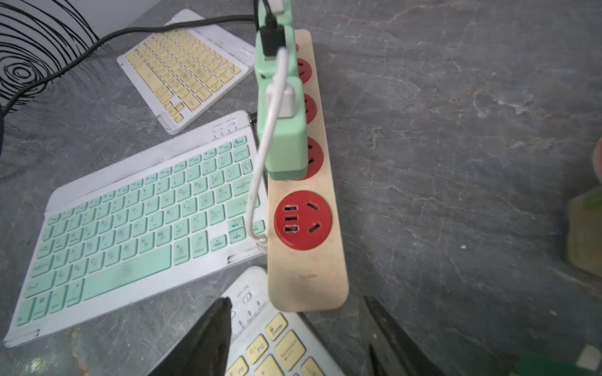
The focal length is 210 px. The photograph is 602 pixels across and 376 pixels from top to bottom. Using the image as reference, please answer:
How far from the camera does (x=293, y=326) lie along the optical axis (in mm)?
133

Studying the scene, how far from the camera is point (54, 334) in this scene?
0.17 metres

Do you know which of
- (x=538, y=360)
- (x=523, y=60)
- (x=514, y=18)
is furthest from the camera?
(x=514, y=18)

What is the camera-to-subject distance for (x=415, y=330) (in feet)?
0.40

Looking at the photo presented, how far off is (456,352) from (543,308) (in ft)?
0.17

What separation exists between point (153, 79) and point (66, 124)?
0.483ft

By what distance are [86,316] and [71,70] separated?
0.45 meters

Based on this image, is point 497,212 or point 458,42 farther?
point 458,42

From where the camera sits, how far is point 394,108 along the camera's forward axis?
0.627 ft

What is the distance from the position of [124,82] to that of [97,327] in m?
0.32

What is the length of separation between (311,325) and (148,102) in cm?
31.5

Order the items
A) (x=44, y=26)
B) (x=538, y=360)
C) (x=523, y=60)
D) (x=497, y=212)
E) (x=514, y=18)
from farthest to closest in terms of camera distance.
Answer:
1. (x=44, y=26)
2. (x=514, y=18)
3. (x=523, y=60)
4. (x=497, y=212)
5. (x=538, y=360)

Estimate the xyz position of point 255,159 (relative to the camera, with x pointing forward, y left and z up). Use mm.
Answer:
(199, 37, 25)

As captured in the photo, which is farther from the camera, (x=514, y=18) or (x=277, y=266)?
(x=514, y=18)

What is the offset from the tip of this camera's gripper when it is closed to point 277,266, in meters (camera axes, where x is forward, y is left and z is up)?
(0.026, 0.010, 0.008)

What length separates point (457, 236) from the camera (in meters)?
0.14

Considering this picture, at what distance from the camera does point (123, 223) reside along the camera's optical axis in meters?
0.20

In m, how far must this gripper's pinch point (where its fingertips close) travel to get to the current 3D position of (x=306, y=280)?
0.02

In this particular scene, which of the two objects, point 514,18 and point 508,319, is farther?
point 514,18

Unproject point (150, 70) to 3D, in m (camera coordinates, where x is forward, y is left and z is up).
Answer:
(0.315, 0.217, 0.163)

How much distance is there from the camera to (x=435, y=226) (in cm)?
14.3

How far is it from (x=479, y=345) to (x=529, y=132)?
14.5 cm

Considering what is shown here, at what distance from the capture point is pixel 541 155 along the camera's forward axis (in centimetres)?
14.7

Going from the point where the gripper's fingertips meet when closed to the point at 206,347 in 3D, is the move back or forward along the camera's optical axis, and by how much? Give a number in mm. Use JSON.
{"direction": "back", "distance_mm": 23}

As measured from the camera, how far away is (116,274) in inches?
7.01

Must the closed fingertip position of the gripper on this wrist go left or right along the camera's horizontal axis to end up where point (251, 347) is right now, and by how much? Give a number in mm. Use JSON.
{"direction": "left", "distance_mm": 28}

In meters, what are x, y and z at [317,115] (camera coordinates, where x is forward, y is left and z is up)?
(0.167, -0.018, 0.053)
